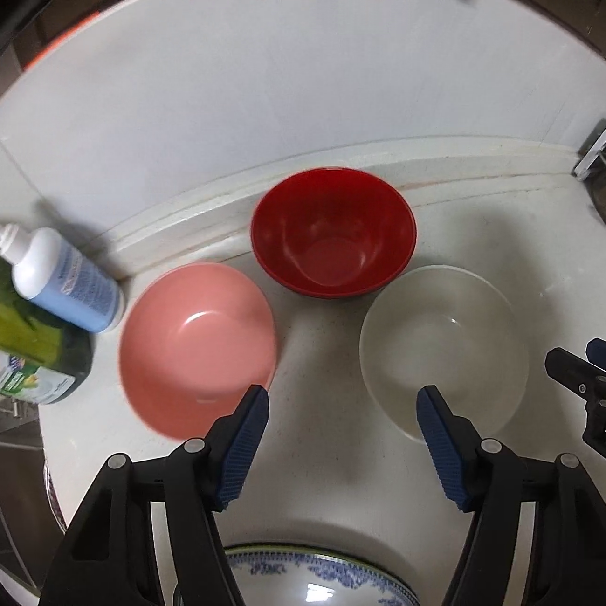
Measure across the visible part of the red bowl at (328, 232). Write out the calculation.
Actual size ≈ 12.1 cm
Edge pixels: (251, 232), (416, 232)
Apparent size = 416 - 251 = 165 px
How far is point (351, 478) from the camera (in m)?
0.197
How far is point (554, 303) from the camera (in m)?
0.260
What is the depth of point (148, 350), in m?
0.191
